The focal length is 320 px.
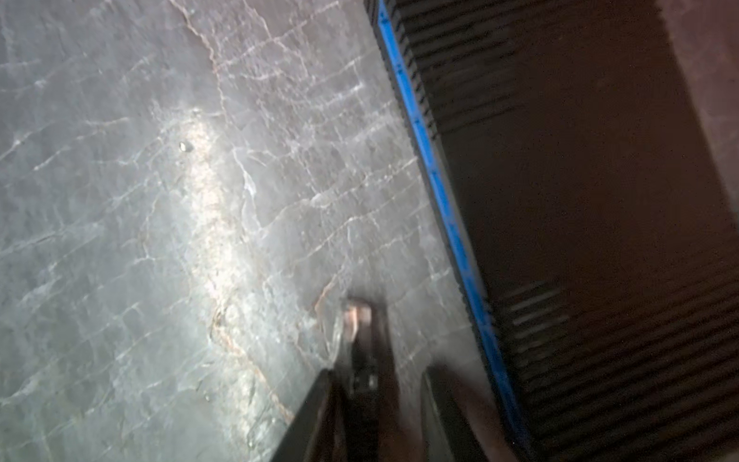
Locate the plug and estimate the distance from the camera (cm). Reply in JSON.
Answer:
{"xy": [360, 325], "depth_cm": 9.6}

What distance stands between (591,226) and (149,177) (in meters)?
0.125

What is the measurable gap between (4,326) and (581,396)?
16.0 cm

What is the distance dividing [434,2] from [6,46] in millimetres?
130

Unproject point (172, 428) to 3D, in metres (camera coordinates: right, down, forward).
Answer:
(-0.059, 0.055, 0.101)

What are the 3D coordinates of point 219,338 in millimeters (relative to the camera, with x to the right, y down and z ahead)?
(-46, 30, 101)

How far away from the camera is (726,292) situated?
78 millimetres

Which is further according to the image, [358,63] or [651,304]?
[358,63]

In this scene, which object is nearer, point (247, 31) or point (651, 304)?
point (651, 304)

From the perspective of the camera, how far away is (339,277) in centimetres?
10.1

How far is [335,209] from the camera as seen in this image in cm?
10.1

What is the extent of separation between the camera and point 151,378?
0.328 feet

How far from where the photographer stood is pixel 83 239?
9.9 centimetres

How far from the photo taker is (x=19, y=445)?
0.326 feet

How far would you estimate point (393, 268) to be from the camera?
4.01 inches

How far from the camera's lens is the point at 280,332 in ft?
0.332

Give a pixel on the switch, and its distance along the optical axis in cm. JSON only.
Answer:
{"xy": [588, 202], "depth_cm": 7.7}

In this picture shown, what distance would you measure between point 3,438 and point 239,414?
68mm
